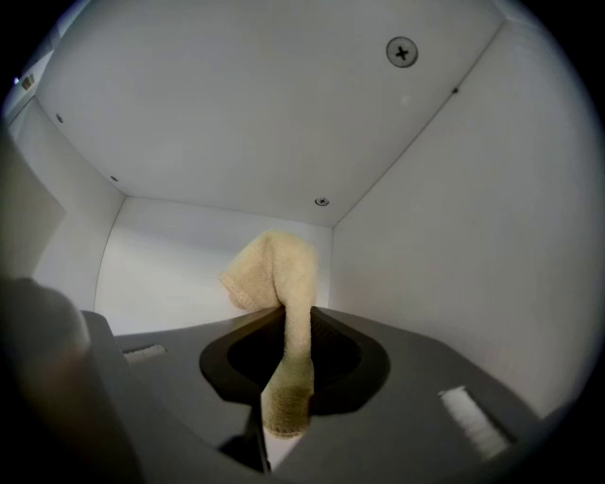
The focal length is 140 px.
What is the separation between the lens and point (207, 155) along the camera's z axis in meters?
0.094

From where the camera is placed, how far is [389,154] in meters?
0.077

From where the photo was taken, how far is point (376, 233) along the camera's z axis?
10.3 centimetres

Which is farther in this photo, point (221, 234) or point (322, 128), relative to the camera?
point (221, 234)

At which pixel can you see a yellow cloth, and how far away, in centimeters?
(275, 269), 10.4 centimeters

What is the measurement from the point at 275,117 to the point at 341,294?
157mm

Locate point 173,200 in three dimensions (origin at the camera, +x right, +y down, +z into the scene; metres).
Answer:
(-0.190, -0.056, 0.165)

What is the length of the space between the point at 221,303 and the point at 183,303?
52mm

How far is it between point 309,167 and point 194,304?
19.2 centimetres

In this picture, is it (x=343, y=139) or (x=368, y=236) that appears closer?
(x=343, y=139)

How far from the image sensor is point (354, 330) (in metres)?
0.063

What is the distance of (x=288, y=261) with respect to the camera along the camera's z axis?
10.5 centimetres

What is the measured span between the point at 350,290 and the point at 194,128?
0.182m

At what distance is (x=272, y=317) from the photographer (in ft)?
0.279

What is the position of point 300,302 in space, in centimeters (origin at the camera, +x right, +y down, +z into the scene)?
(-0.2, 4.5, 9.6)

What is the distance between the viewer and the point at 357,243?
129 mm

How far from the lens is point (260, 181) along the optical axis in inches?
4.81

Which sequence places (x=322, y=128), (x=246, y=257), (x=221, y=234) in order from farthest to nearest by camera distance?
(x=221, y=234) → (x=246, y=257) → (x=322, y=128)
